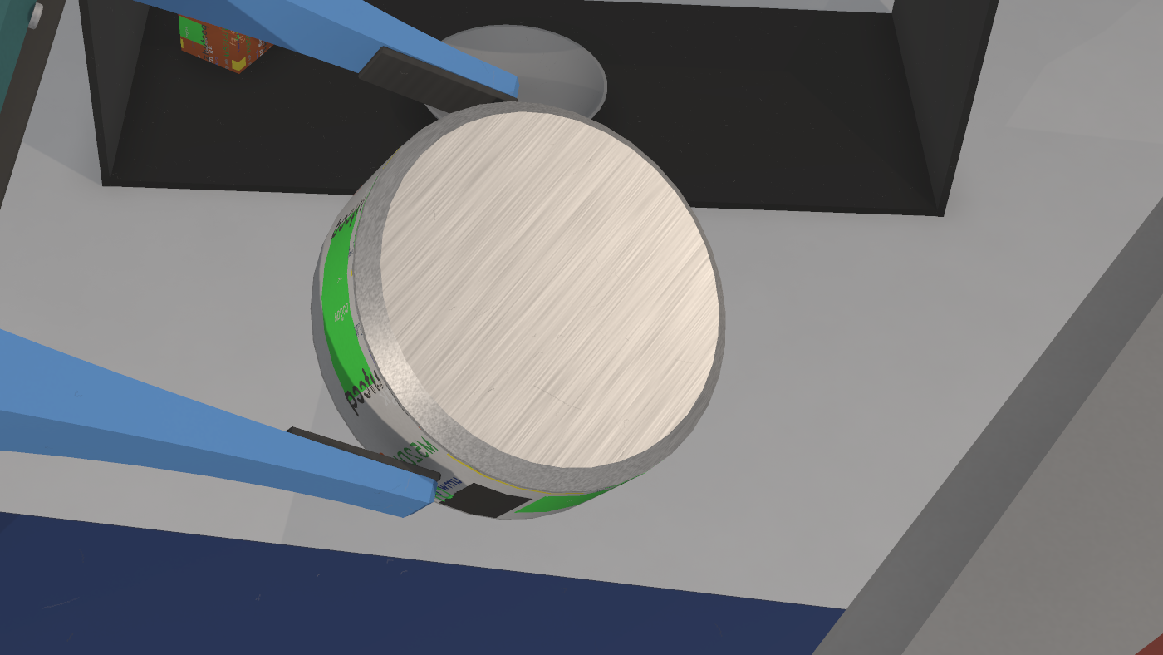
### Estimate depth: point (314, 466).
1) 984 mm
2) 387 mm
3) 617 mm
2

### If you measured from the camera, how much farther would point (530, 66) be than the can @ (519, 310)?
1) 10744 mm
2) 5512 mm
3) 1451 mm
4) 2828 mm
3

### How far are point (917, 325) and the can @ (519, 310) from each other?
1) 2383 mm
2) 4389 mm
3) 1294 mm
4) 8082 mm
3

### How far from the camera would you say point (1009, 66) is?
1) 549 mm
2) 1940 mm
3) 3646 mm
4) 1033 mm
2

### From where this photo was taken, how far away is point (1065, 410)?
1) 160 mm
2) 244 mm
2

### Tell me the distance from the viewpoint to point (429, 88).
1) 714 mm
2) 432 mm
2

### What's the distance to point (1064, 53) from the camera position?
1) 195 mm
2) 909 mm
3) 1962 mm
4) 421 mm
3

